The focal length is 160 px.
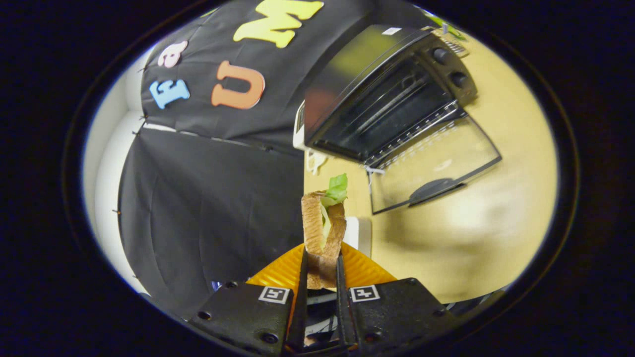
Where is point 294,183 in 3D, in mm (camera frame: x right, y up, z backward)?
(-192, -21, -1104)

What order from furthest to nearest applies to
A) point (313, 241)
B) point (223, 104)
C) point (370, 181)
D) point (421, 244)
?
point (223, 104) > point (370, 181) > point (421, 244) > point (313, 241)

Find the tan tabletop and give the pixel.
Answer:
(496, 223)

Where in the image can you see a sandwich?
[323, 223]

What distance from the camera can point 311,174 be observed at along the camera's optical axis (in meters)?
0.717

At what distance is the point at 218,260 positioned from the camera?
2.411ft

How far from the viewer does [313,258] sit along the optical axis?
11.1 centimetres

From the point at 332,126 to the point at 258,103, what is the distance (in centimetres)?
65.5

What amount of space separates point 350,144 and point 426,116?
182 mm

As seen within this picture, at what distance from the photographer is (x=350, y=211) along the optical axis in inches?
17.31

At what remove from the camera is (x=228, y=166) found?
35.61 inches

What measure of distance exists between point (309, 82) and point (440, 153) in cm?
65.2

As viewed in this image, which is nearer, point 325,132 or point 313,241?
point 313,241

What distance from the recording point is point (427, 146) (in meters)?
0.269

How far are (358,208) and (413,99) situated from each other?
330 mm

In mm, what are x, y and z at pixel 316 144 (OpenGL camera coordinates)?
(-10, 83, -309)

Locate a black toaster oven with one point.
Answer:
(382,94)

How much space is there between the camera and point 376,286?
6.1 cm

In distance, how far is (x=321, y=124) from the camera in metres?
0.268

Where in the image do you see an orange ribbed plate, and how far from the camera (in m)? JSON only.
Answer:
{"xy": [364, 269], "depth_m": 0.090}

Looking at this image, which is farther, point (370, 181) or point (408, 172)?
point (370, 181)
